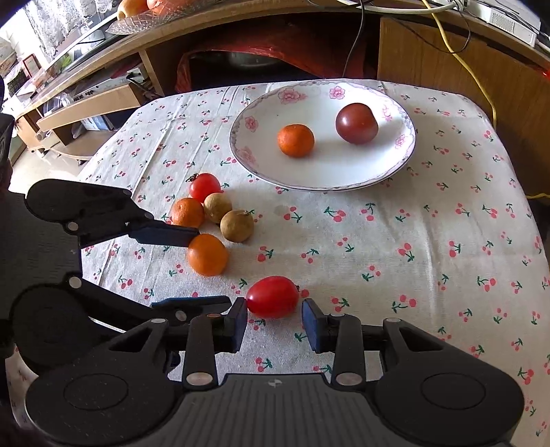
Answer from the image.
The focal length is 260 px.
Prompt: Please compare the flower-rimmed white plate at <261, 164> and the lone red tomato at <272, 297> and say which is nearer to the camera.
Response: The lone red tomato.

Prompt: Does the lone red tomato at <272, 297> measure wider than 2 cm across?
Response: Yep.

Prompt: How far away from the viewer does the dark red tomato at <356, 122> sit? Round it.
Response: About 20 cm.

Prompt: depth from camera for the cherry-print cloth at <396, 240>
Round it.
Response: About 18 cm.

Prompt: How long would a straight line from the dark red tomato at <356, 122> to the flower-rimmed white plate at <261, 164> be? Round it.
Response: About 9 cm.

